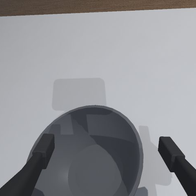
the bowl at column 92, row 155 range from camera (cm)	24
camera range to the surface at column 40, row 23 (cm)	52
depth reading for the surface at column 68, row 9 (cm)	252
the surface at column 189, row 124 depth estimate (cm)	22
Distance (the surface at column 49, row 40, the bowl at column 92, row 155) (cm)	30
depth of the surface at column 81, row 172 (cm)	23
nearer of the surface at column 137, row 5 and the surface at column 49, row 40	surface at column 49, row 40
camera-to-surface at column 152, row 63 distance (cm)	29
